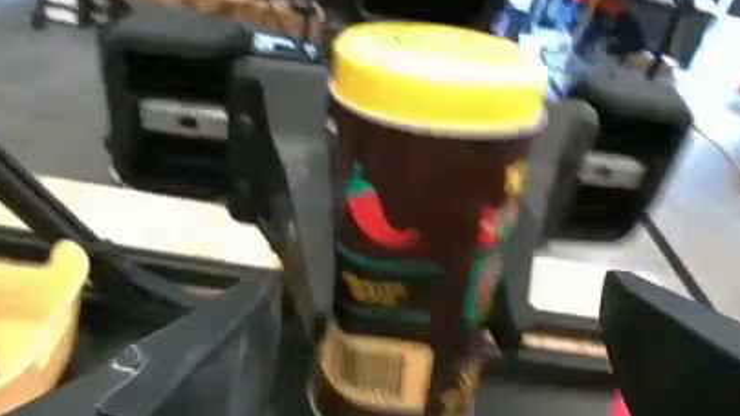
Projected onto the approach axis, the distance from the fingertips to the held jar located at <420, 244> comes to 2 cm.
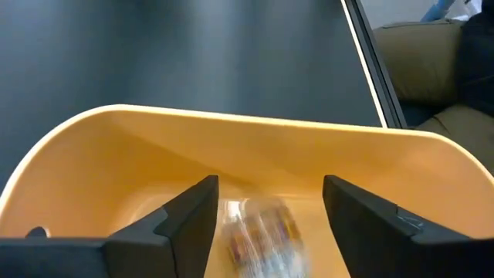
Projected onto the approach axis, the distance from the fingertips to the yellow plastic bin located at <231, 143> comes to 2 cm.
